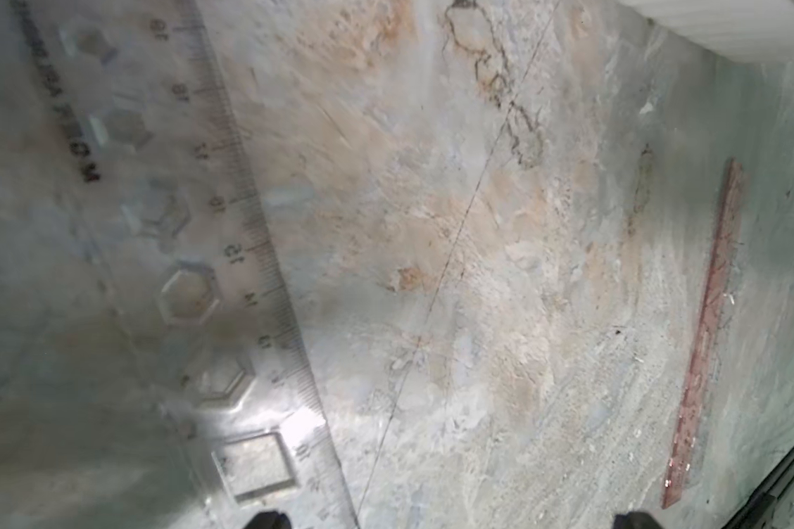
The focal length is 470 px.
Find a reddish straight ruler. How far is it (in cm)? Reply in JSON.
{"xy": [731, 197], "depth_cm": 29.7}
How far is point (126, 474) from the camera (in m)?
0.094
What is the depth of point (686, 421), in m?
0.304
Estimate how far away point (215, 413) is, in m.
0.103
